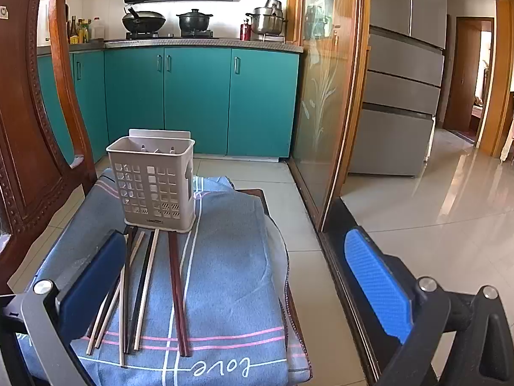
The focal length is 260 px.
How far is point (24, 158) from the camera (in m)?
0.308
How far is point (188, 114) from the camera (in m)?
1.627
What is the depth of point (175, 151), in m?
0.454
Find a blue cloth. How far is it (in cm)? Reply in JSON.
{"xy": [224, 263], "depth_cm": 38.2}
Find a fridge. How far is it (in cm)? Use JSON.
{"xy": [402, 63], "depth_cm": 133.9}
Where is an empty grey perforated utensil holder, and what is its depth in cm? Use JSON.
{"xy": [156, 184], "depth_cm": 41.1}
